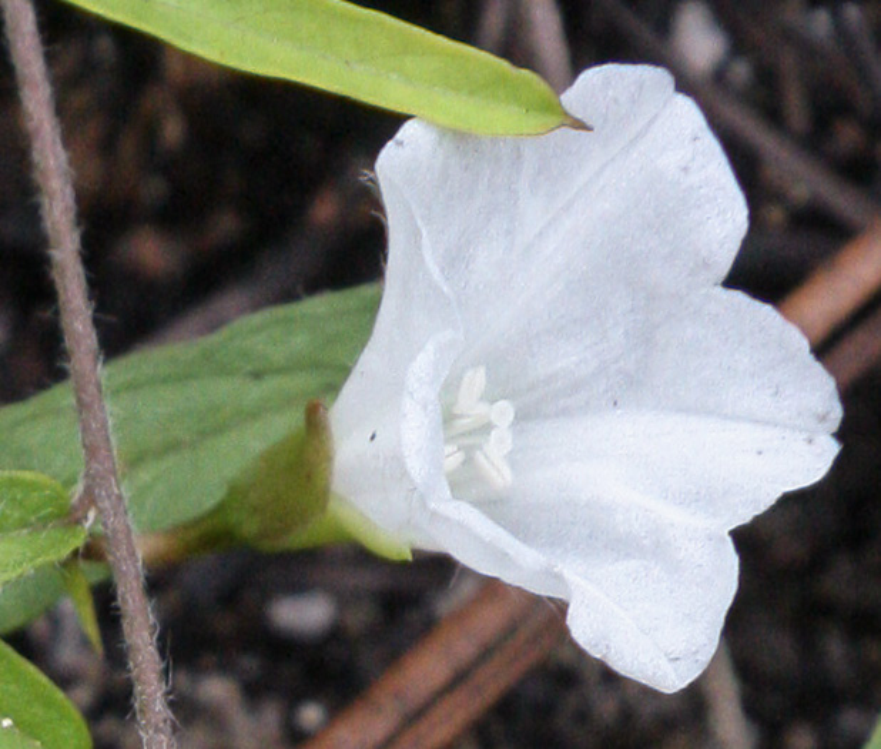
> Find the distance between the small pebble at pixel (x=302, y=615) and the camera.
approx. 4.0 in
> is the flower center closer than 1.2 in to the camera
no
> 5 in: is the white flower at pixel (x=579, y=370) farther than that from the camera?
no
